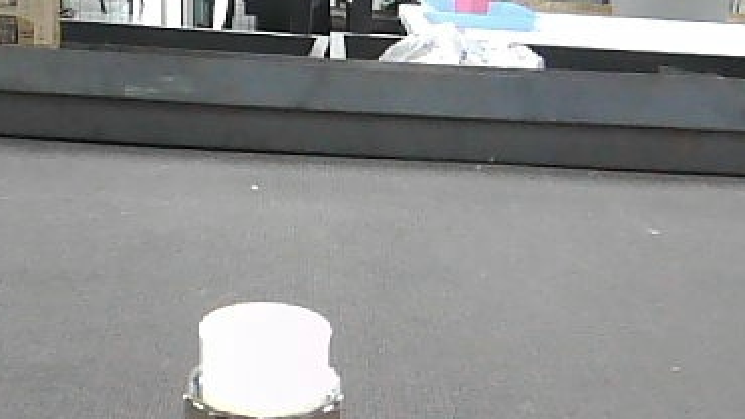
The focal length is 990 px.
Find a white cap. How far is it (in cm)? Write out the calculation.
Pixel: (264, 351)
Endpoints: (200, 360), (329, 360)
Apparent size = 329 - 200 = 129 px
True size: about 3.6 cm
Depth = focal length * true size / apparent size = 990 * 3.6 / 129 = 27.6 cm
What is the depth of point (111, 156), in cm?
84.1
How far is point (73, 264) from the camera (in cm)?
61.2
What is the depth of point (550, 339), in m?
0.538
